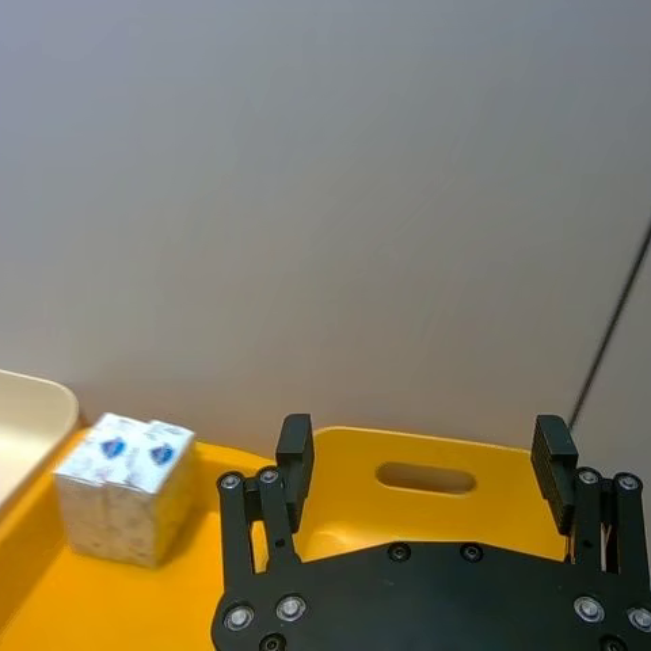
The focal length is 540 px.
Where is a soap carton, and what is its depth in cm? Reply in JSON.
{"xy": [149, 488], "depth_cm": 35.8}
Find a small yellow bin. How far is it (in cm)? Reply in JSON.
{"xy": [29, 593], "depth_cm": 38.5}
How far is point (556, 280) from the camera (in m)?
0.323
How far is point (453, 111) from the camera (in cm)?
27.9
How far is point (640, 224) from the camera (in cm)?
29.4
